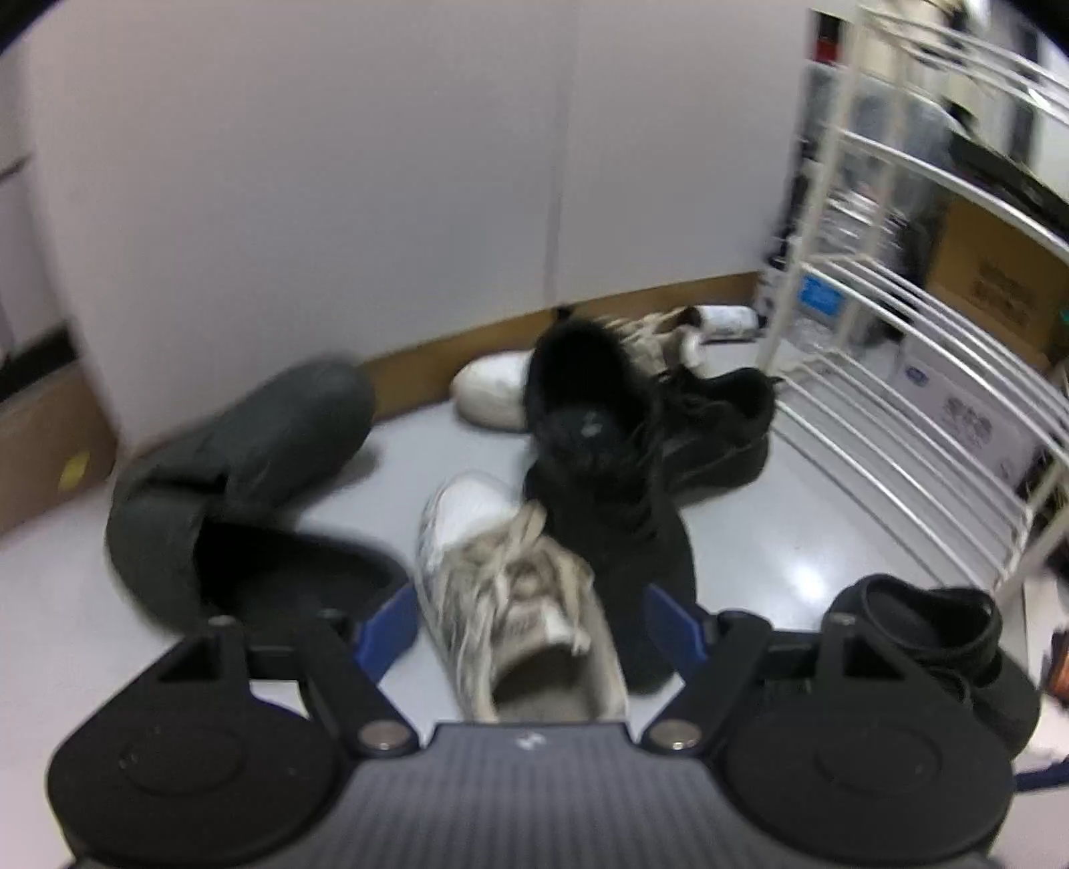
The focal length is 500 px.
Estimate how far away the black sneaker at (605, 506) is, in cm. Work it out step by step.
Real size ≈ 9.0 cm
Edges: (548, 520), (665, 492)
Size in pixels = √((665 - 548)² + (520 - 492)²) = 120 px
Depth = focal length · real size / size in pixels = 500 · 9.0 / 120 = 37.5 cm
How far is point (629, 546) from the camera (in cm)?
34.4
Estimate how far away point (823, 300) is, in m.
0.685
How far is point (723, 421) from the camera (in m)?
0.434
